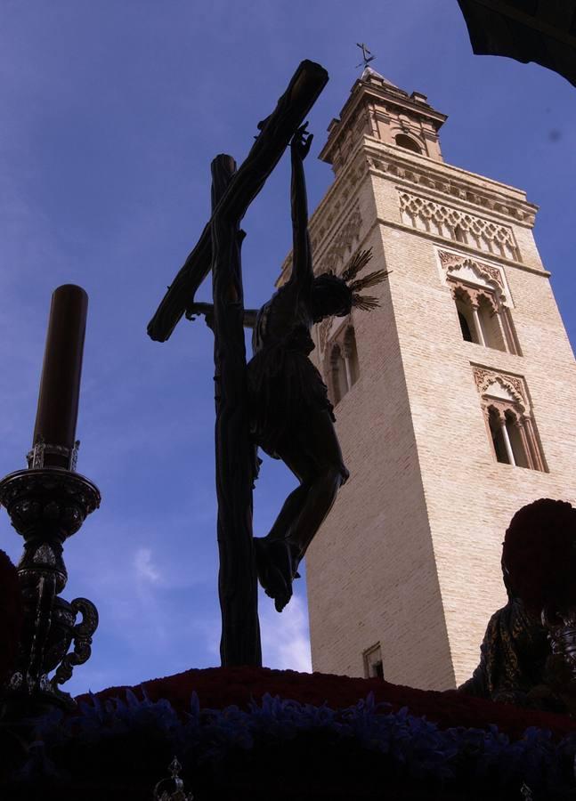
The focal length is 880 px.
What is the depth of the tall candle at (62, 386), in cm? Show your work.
Opposite edges: (76, 284), (50, 465)
Actual size ≈ 37.5 cm
Apparent size = √((76 − 50)² + (465 − 284)²) = 183 px
Distance from the camera = focal length × actual size ÷ apparent size = 880 × 37.5 ÷ 183 = 180.3 cm
